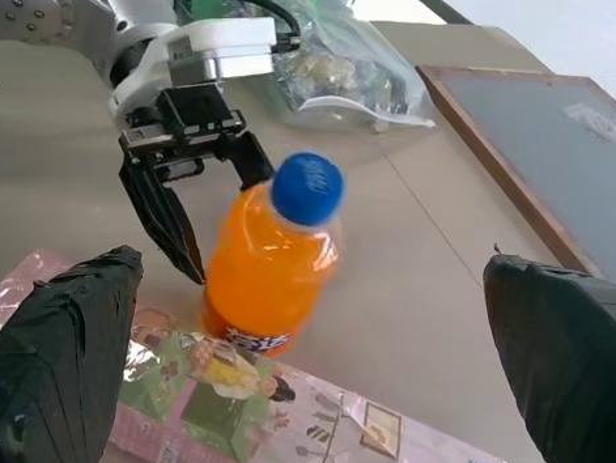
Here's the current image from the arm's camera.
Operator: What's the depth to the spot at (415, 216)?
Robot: 44.1 centimetres
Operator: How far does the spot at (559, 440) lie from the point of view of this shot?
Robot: 8.0 centimetres
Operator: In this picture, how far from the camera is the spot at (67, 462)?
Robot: 6.7 centimetres
